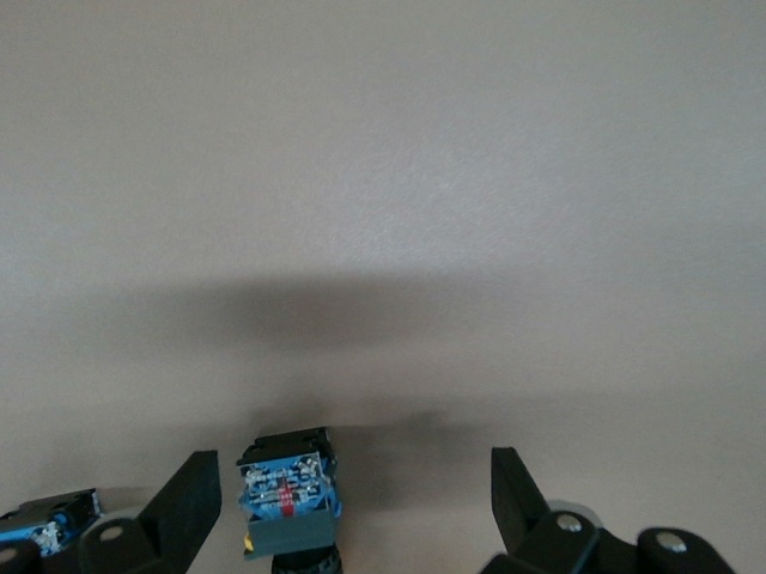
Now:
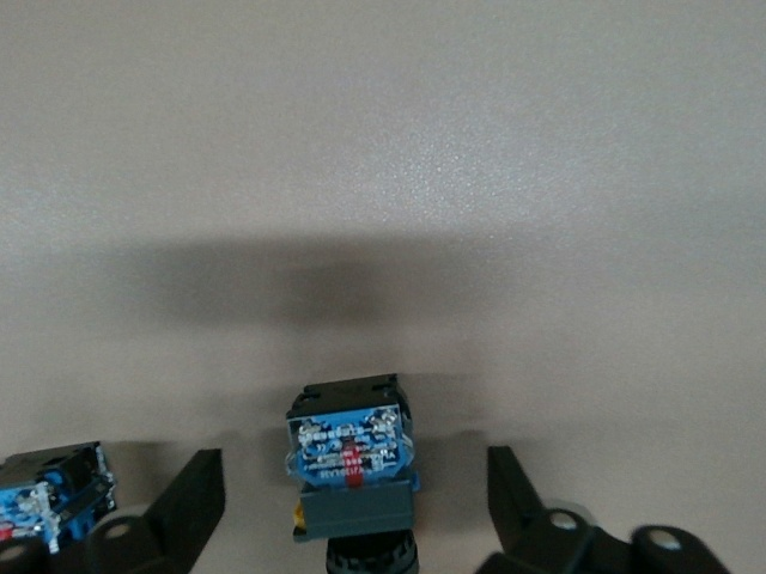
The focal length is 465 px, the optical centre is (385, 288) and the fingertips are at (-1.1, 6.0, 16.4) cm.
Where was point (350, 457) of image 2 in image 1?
[283, 492]
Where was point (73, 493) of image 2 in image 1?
[75, 530]
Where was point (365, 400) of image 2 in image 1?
[296, 449]
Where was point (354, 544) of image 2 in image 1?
[290, 559]
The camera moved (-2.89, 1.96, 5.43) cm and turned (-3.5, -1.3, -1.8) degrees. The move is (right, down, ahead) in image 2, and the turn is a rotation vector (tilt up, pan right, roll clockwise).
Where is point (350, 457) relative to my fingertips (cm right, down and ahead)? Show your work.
Same point in image 1: (283, 492)
Lens distortion: small
With the camera's turn undone = (283, 492) rotated by (3.5, 1.3, 1.8) degrees = (291, 455)
Disparity in x = 291 - 350 = -59 px
Pixels from centre = 291 - 385 = -94 px
Depth = (focal length × move right - pixels from centre × move ahead) / disparity = (465 × (-2.89) - (-94) × 5.43) / (-59) = (-1343.85 - (-510.42)) / (-59) = -833.43 / (-59) = 14.1 cm
Right of the camera = (x - centre x) × depth / focal length = (350 - 385) × 14.1 / 465 = -1.1 cm
Down from the camera = (y - centre y) × depth / focal length = (457 - 288) × 14.1 / 465 = 5.1 cm
Offset = (right, down, depth) - fingertips = (-1.1, 5.1, 14.1) - (-1.1, 6.0, 16.4) = (0.0, -0.9, -2.3) cm
Between the fingers? maybe
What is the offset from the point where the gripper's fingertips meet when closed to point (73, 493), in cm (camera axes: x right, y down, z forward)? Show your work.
Same point in image 1: (75, 530)
Lens distortion: small, but the shift is too small to rely on once the turn is undone
Depth by eye ≈ 15.1 cm
Right of the camera ≈ -10.3 cm
Down from the camera ≈ 6.7 cm
Offset = (right, down, depth) - fingertips = (-10.3, 6.7, 15.1) - (-1.1, 6.0, 16.4) = (-9.2, 0.7, -1.3) cm
Between the fingers? no
